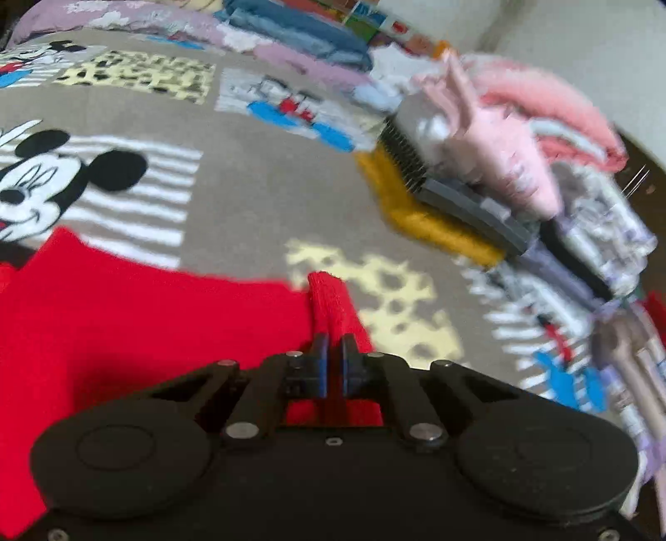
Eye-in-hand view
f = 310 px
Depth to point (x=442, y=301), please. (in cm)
around 27.8 centimeters
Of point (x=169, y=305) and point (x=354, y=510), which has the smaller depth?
point (x=354, y=510)
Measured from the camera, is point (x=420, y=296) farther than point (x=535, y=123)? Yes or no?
no
